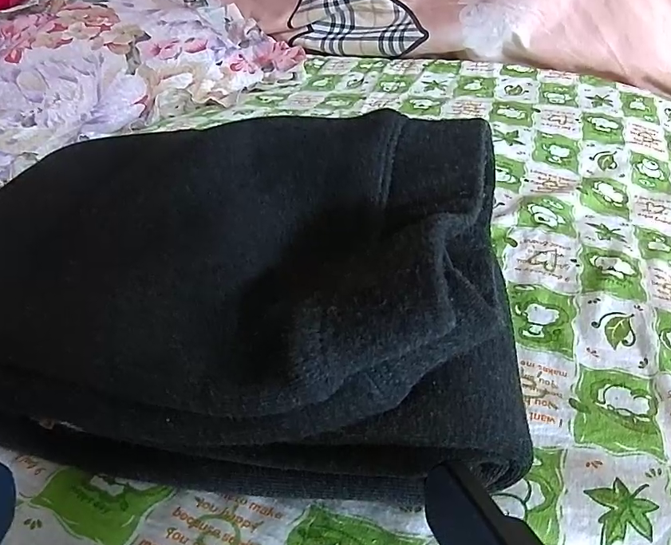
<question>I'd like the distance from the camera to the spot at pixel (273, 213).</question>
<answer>16.3 centimeters</answer>
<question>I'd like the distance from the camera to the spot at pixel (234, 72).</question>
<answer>52.4 centimeters</answer>
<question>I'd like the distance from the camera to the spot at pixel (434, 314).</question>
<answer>10.5 centimeters</answer>
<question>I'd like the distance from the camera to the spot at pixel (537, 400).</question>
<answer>17.2 centimeters</answer>
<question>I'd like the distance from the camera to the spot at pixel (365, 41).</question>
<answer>52.0 centimeters</answer>
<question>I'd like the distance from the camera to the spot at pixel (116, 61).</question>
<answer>45.4 centimeters</answer>
